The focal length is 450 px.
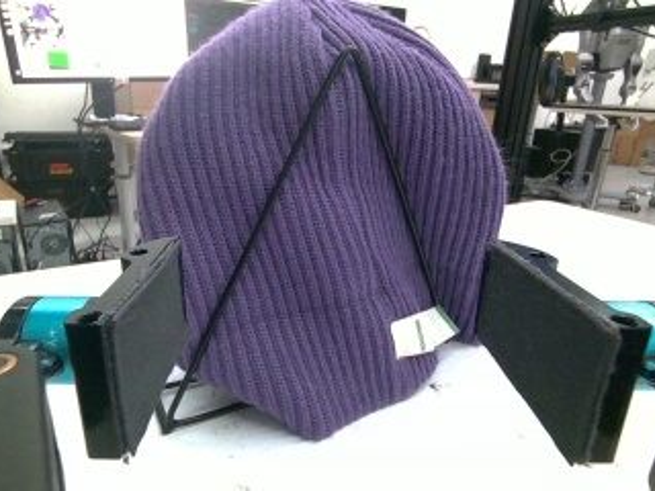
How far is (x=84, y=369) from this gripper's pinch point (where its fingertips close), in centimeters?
6.1

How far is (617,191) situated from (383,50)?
404.1cm

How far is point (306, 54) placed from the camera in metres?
0.207

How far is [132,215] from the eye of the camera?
69.04 inches

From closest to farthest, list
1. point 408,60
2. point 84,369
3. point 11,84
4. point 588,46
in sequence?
point 84,369 < point 408,60 < point 11,84 < point 588,46

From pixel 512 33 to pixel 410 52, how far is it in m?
1.395

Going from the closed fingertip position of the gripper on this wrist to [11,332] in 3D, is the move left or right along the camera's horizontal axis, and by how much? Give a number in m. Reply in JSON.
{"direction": "left", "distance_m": 0.058}

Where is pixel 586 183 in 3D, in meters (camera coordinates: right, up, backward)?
(1.956, 0.475, -3.536)

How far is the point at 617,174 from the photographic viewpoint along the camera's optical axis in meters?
4.010

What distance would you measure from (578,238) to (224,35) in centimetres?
49.6

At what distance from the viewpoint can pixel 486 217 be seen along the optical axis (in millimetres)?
265

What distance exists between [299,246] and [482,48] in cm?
419.3

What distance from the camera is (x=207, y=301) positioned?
0.682 feet

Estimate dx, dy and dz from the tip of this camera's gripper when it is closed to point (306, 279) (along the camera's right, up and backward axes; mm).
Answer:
(-11, -9, -106)

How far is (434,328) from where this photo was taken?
26.2 centimetres

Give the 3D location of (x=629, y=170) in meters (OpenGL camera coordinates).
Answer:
(2.664, 0.663, -4.156)

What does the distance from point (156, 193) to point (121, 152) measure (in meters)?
1.654

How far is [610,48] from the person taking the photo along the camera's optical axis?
125.52 inches

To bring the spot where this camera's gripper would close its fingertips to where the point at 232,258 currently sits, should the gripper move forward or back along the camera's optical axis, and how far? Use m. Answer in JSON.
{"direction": "forward", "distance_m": 0.095}

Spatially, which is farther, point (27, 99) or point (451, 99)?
point (27, 99)

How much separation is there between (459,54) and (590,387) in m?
4.142

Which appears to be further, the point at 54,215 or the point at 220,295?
the point at 54,215

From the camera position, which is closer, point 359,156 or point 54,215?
point 359,156

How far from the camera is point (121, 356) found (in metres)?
0.070

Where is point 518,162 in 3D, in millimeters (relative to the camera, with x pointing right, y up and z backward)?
(622, 272, -1509)

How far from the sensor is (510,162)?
1.501m

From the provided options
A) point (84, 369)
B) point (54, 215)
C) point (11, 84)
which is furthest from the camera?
point (11, 84)
